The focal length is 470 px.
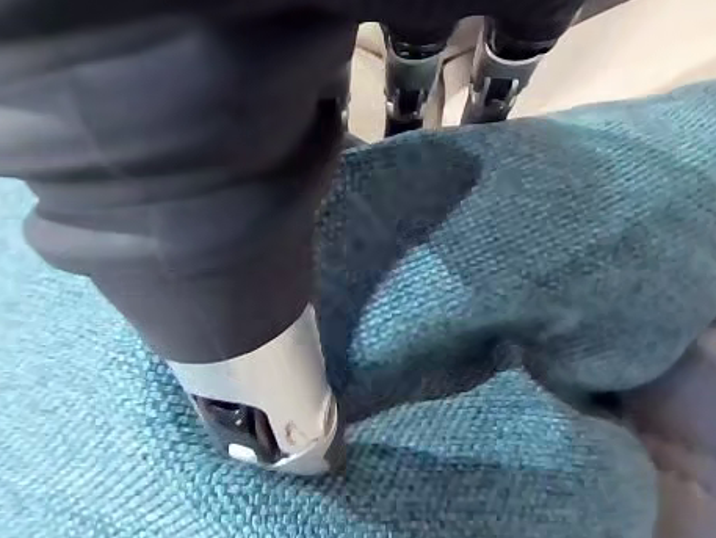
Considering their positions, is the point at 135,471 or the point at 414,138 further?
the point at 414,138

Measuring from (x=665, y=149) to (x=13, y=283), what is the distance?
17.8 cm

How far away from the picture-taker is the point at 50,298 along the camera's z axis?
0.389 feet

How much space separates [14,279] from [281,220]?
99mm

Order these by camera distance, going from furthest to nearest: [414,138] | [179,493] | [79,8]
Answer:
[414,138] > [179,493] > [79,8]

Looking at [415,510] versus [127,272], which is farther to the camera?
[415,510]

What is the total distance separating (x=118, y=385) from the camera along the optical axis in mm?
99

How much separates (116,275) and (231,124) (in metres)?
0.028

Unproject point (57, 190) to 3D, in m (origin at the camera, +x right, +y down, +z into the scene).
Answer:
(-0.039, -0.010, 0.059)

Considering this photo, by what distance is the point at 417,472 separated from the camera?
0.105 meters

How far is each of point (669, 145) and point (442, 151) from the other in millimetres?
62

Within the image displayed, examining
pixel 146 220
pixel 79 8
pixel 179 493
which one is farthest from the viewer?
pixel 179 493

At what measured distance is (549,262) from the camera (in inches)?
4.94

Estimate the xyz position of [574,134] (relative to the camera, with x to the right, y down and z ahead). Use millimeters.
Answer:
(54, -34, 121)

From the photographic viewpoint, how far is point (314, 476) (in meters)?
0.098

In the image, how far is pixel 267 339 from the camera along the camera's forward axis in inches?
3.09

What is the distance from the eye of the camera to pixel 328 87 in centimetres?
6.6

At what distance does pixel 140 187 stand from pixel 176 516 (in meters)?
0.067

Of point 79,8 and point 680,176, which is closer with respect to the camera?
point 79,8

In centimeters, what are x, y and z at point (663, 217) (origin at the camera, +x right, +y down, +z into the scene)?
(7.6, -1.3, 12.1)

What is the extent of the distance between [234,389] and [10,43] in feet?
0.181

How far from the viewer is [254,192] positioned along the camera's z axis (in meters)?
0.067

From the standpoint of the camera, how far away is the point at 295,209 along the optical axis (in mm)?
75
